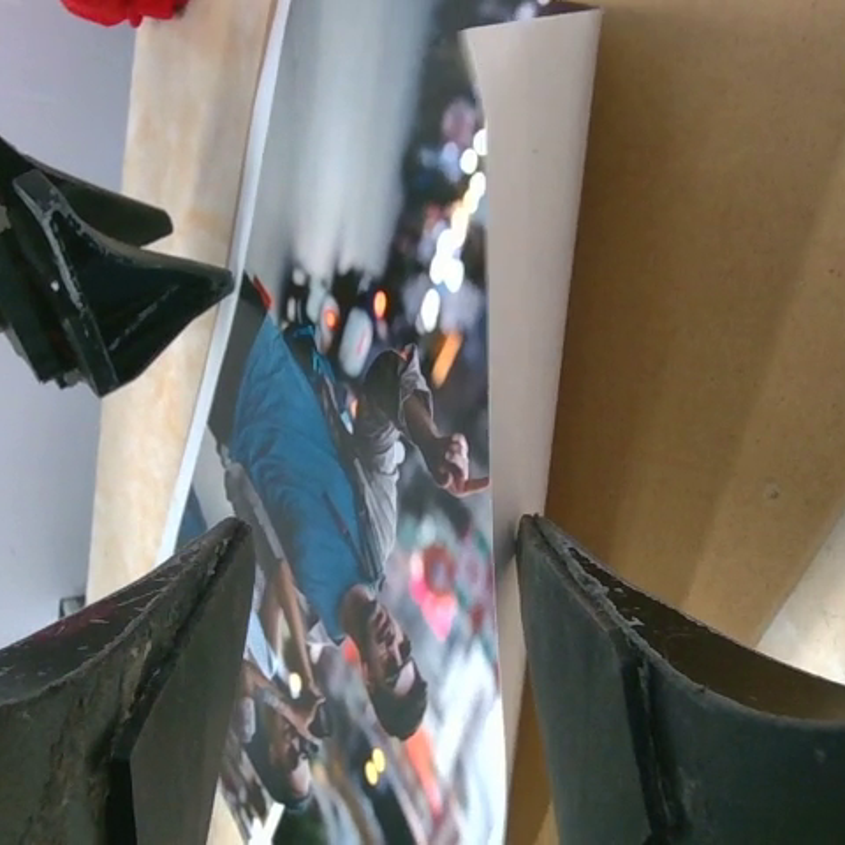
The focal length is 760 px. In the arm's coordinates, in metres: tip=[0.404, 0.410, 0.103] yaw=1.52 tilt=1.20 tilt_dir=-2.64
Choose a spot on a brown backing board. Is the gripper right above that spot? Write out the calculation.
Brown backing board: pixel (837, 139)
Where the gripper would land: (636, 516)
Offset right in the image: about 0.054 m
Offset up in the image: about 0.081 m
Image right, in the arm's axes = (cos(yaw), sin(yaw)) = (cos(1.52), sin(1.52)) = (0.051, 0.999)
Image up, in the arm's axes = (-sin(yaw), cos(yaw)) = (-0.999, 0.051)
Move = offset right * image right + offset up * image up = 0.054 * (0.051, 0.999) + 0.081 * (-0.999, 0.051) = (-0.078, 0.058) m
Target = tip + move = (0.404, 0.410) + (-0.078, 0.058) = (0.326, 0.468) m
Length of the move = sqrt((-0.078)^2 + 0.058^2) = 0.097 m
Lined up (within 0.02 m)? 0.097 >= 0.02, so no
